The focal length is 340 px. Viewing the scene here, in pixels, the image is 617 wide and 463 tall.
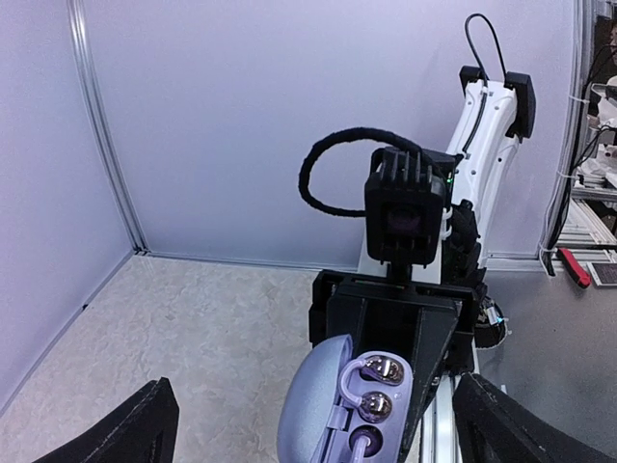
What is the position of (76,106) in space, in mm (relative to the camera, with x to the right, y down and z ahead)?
(-538, -290, 623)

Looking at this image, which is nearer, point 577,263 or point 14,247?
point 14,247

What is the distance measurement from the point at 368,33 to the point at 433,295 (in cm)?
49.2

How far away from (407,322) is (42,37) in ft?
2.736

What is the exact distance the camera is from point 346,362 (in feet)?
0.406

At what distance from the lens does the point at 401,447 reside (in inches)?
4.43

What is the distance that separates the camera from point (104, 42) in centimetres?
59.0

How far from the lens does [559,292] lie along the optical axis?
1.792 feet

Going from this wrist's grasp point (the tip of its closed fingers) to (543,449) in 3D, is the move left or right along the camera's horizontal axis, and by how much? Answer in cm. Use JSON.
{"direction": "right", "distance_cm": 4.8}

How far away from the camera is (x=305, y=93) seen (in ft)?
1.930

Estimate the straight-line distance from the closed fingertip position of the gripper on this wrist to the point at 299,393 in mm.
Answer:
17

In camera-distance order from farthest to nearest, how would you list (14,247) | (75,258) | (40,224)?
(75,258) → (40,224) → (14,247)

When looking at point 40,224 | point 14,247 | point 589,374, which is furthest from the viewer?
point 40,224

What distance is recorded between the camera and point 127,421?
68mm

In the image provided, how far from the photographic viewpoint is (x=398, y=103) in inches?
22.14

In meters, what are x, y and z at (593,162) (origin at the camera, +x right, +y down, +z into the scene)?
(1.125, -0.276, 1.001)

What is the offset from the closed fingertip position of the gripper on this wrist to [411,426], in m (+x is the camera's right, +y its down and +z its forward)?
(0.041, 0.030, 0.027)

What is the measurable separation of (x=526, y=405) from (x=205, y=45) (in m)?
0.820

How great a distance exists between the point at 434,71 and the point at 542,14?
0.239 meters

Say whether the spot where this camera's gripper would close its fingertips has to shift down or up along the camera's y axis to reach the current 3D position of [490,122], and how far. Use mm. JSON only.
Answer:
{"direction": "up", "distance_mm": 173}

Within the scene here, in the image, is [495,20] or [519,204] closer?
[495,20]

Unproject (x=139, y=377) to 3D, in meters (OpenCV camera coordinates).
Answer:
(-0.289, 0.247, 0.493)

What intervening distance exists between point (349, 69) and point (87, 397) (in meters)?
0.733

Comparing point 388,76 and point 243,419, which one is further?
point 388,76

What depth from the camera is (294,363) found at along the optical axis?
1.678 feet

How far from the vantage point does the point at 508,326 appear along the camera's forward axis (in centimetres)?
51.0

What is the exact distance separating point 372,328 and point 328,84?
0.503 meters
